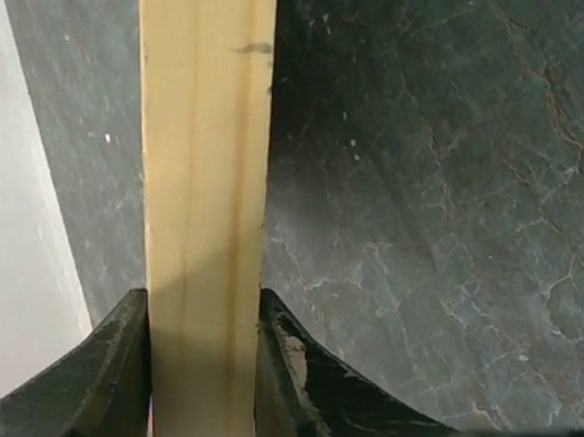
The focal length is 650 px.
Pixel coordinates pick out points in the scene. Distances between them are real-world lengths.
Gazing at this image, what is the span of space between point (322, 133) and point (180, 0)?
24.2 cm

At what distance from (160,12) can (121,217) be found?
0.456 m

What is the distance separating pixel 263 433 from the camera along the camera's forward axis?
112mm

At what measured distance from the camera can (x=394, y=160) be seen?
30.6cm

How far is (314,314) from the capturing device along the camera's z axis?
0.374 metres

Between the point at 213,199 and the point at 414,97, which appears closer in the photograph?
the point at 213,199

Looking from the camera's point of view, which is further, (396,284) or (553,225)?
(396,284)

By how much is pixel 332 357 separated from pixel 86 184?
510 millimetres

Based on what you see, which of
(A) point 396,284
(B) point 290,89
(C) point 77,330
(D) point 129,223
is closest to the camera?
(A) point 396,284

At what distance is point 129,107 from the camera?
48.3 centimetres

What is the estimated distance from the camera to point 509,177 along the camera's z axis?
266 millimetres

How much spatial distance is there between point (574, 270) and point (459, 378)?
0.079 m

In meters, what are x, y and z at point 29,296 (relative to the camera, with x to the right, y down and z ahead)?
(-0.266, 0.079, 0.632)

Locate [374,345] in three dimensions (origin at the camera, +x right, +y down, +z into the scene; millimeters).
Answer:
(41, 66, 343)

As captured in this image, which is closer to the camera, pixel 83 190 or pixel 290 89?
pixel 290 89

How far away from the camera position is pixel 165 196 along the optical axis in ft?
0.355

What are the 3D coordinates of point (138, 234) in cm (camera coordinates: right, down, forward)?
(-12.5, 1.3, 51.7)

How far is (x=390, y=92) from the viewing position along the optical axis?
0.299 meters

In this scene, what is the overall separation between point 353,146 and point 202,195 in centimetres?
22.0

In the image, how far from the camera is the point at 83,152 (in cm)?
56.2

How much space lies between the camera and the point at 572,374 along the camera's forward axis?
0.265 metres

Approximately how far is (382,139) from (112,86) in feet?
0.879

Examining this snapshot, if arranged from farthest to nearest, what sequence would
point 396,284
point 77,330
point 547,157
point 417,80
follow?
point 77,330 > point 396,284 > point 417,80 > point 547,157
